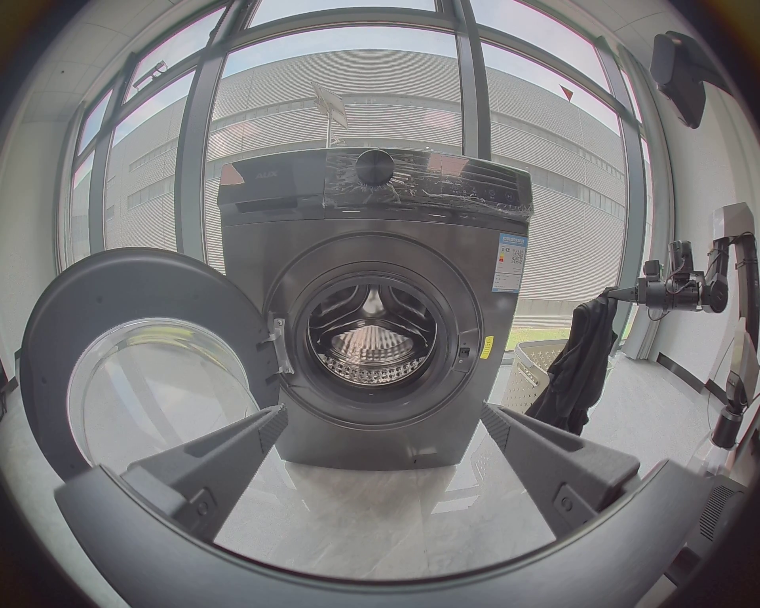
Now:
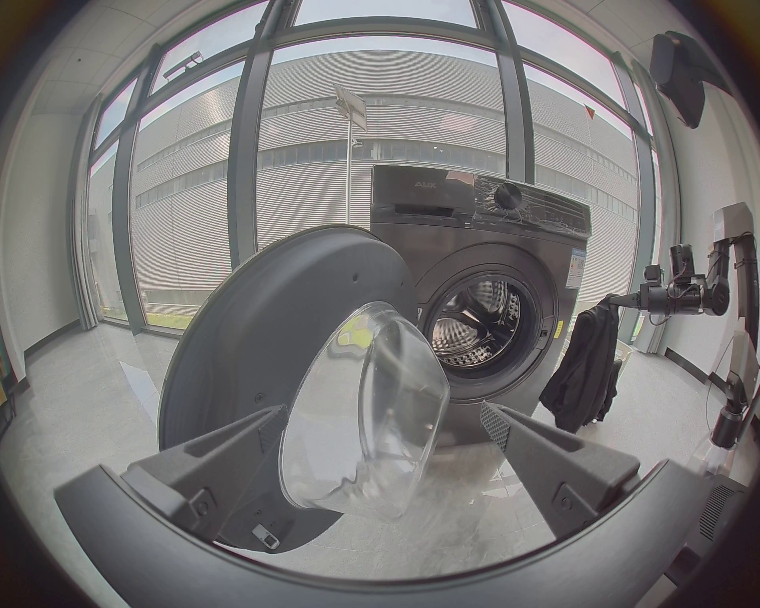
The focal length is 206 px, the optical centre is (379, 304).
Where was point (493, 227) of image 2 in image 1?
[355, 212]
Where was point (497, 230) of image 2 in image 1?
[363, 216]
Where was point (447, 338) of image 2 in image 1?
[372, 348]
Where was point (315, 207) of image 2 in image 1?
hidden
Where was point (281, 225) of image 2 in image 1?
hidden
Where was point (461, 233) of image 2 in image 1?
[313, 226]
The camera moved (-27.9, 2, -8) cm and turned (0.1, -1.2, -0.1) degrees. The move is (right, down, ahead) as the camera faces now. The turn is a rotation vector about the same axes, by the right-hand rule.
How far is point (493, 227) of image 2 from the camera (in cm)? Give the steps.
In image 1: (355, 212)
Lens distortion: too large to triangulate
Depth: about 40.0 cm
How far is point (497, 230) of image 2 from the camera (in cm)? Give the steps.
In image 1: (363, 216)
Lens distortion: too large to triangulate
Depth: about 40.2 cm
